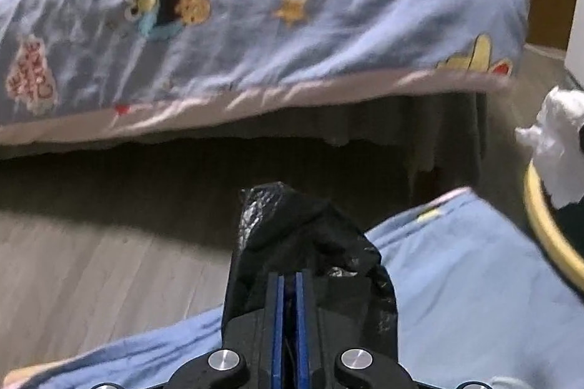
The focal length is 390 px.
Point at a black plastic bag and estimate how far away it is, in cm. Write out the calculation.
Location: (290, 232)
Edges: (233, 255), (389, 278)
Size in the image = √((389 - 233)² + (278 - 255)²) = 158 px
True size ≈ 6.6 cm
Distance from the camera = focal length · true size / size in the image = 390 · 6.6 / 158 = 16.3 cm
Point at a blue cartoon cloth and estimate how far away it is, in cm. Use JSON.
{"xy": [487, 311], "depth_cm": 27.9}
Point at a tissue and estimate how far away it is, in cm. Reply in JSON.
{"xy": [567, 173], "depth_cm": 14.7}
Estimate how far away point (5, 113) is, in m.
0.65
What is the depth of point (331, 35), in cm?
43.8
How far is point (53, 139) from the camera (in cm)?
67.2
